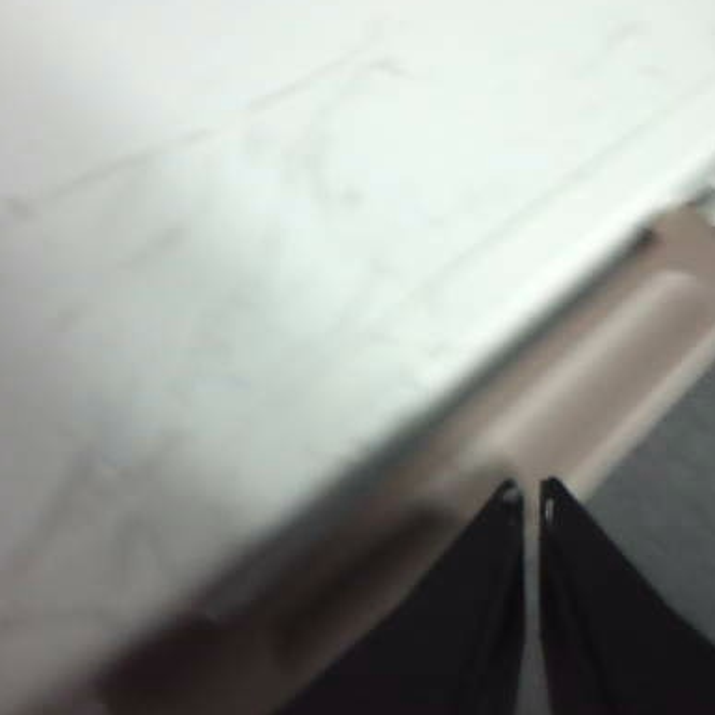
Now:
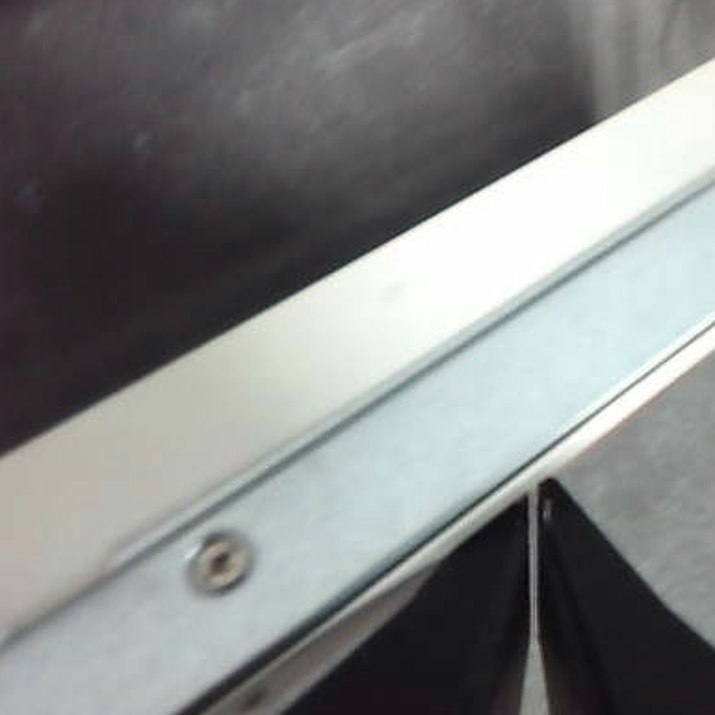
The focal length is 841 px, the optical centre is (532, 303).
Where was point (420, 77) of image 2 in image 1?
hidden
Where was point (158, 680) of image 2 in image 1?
out of view
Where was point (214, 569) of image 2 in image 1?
out of view
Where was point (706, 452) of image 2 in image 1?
out of view
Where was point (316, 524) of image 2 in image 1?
out of view
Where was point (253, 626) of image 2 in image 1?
out of view
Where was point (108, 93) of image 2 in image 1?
hidden
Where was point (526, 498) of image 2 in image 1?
on the gripper
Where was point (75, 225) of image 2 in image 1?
out of view
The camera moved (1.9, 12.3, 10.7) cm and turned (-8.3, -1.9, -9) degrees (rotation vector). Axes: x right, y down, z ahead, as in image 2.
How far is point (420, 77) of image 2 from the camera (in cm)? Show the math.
In image 1: hidden, so can't triangulate
Depth by eye ≈ 22.8 cm
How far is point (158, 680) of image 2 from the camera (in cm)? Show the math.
In image 1: out of view, so can't triangulate
Depth by eye ≈ 9.5 cm
